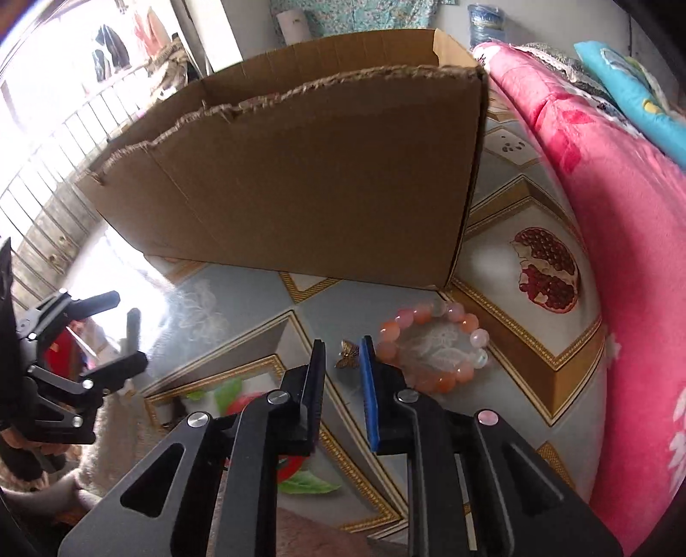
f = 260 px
<question>From where the camera sits, does the spot at pixel (508, 238) lie nearer than the spot at pixel (482, 396)? Write 1 for yes and 0 for no.</question>
<answer>0</answer>
<question>Camera distance of the spot at pixel (448, 314)?</question>
<answer>around 12.5 centimeters</answer>
<question>For this image, determine the depth of the spot at pixel (445, 232).</question>
<answer>around 9.8 centimeters</answer>
<question>Distance, the spot at pixel (252, 112) to the spot at pixel (535, 285)?</question>
<answer>around 15.9 centimeters</answer>
<question>Say whether the spot at pixel (252, 112) is located less than 5 centimeters from the camera that shot this. Write 1 for yes and 0 for no.</question>
<answer>0</answer>
